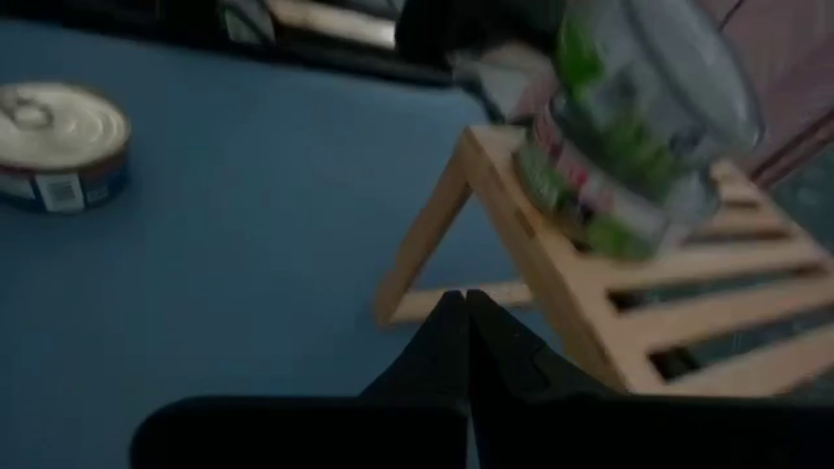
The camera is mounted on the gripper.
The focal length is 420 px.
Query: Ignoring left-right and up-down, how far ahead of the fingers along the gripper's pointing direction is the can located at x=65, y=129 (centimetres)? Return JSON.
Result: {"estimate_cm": 17.7}
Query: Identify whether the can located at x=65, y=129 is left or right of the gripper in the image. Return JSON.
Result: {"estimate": "left"}
